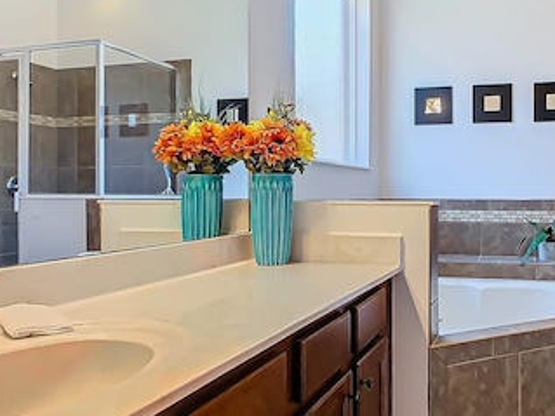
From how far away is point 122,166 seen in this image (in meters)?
1.55

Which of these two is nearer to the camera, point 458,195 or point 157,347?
point 157,347

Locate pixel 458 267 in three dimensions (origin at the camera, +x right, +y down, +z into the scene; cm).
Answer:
(107, 35, 329)

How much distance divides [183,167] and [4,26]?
27.1 inches

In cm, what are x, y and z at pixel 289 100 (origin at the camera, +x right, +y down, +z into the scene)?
(6, -46, 247)

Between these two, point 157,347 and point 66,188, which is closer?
point 157,347

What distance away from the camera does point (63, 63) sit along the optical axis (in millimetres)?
1327

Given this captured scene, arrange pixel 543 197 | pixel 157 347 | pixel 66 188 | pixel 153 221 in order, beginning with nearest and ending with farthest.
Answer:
pixel 157 347 → pixel 66 188 → pixel 153 221 → pixel 543 197

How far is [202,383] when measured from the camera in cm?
81

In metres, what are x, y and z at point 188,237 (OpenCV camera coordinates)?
(-0.26, 0.09, 1.83)

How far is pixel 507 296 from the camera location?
2.97 m

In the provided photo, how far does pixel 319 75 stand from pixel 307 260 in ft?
5.08

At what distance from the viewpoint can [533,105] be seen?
340 cm

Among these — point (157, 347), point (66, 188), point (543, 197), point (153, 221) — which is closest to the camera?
point (157, 347)

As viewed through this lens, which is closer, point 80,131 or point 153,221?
point 80,131

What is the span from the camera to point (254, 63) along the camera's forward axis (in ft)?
7.07

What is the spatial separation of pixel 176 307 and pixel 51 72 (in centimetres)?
56

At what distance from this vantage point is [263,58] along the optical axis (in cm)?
222

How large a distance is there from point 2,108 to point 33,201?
198mm

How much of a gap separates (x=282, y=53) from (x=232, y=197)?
0.69 m

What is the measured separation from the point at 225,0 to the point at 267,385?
1.36 m

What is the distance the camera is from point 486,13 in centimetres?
351

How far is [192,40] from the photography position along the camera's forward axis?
5.85ft
